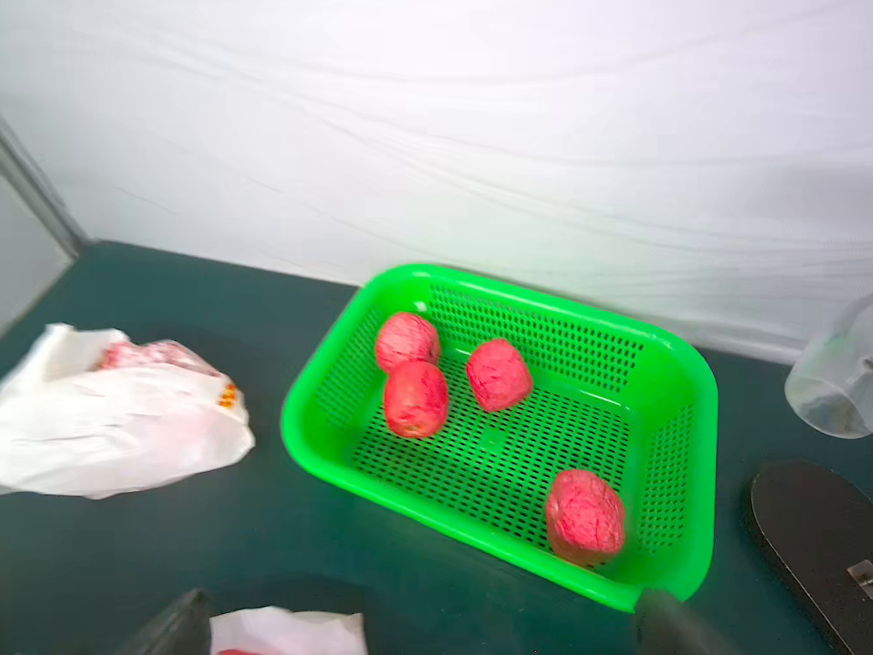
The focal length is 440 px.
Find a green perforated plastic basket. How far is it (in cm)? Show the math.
Position in the image: (687, 408)
Opposite edges: (328, 332), (714, 503)
Apparent span = sqrt((714 - 328)**2 + (503 - 332)**2) = 422 px
Physical span ~ 37.8 cm
Distance = focal length * physical span / apparent span = 440 * 37.8 / 422 = 39.4 cm
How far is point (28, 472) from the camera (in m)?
0.402
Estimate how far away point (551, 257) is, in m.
0.533
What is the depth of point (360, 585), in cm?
41.8
